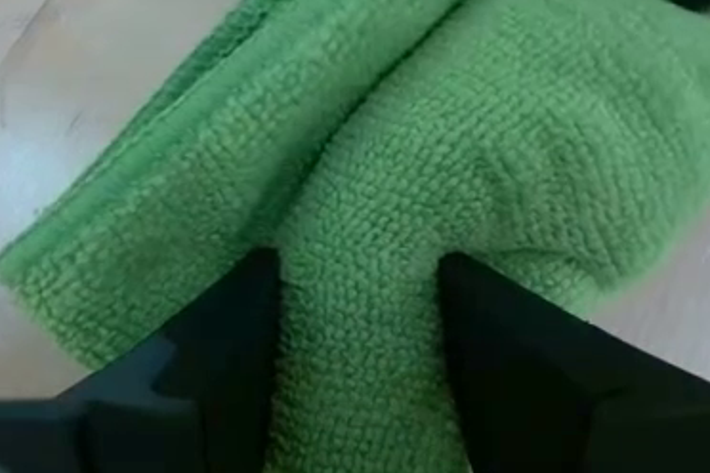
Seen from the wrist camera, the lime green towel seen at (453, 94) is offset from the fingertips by 0.016 metres right.
